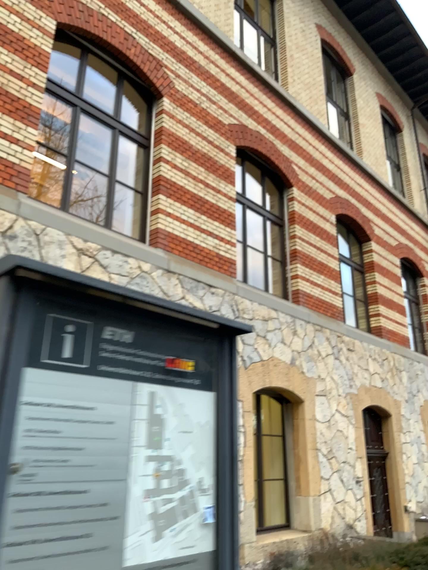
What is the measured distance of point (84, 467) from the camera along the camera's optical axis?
150 centimetres

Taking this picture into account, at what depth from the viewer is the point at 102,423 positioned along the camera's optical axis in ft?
5.21

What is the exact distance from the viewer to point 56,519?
1393 millimetres

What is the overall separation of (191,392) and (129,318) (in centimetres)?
41

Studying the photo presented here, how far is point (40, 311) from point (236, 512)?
1.10 m

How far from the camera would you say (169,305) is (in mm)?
1830

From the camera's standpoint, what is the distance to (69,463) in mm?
1467

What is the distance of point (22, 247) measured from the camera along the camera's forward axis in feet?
15.0

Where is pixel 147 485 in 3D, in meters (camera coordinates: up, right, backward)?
(-0.72, -0.23, -1.66)

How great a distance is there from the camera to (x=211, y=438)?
194 cm

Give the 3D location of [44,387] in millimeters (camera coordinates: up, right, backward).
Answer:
(-333, -518, -1467)

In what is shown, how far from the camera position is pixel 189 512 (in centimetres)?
177

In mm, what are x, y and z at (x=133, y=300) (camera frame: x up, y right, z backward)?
(-79, -288, -1736)

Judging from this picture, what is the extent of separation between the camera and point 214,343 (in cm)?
208

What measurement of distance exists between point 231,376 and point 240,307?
13.3 inches
